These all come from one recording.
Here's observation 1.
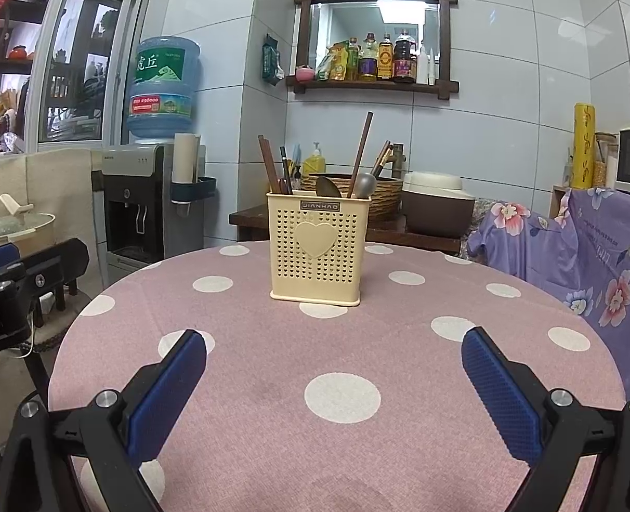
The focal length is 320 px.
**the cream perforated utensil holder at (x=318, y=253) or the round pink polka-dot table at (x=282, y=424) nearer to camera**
the round pink polka-dot table

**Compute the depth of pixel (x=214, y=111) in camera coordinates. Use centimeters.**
roughly 109.0cm

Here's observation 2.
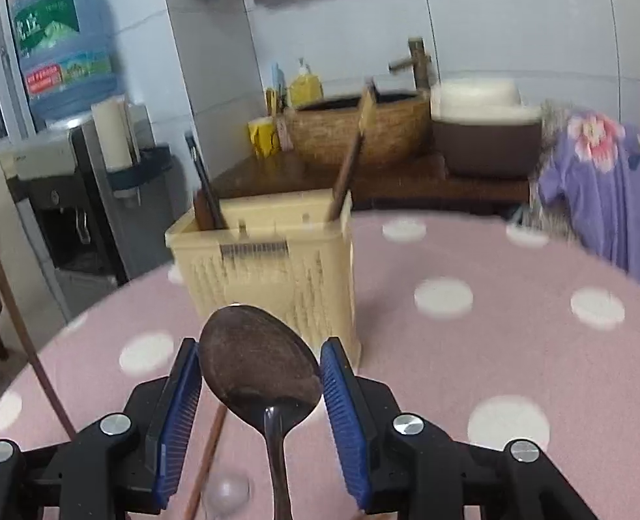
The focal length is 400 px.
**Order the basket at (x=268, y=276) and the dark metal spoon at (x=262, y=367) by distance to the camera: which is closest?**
the dark metal spoon

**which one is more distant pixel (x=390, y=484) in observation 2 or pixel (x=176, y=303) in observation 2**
pixel (x=176, y=303) in observation 2

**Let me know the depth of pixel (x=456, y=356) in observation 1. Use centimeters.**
roughly 32.6cm

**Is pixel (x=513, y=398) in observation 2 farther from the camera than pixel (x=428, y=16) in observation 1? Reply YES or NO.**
NO

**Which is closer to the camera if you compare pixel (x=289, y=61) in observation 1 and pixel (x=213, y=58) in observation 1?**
pixel (x=213, y=58) in observation 1

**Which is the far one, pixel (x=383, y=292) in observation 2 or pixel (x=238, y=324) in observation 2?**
pixel (x=383, y=292) in observation 2

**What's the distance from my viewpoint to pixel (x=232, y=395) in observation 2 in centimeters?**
roughly 11.1cm

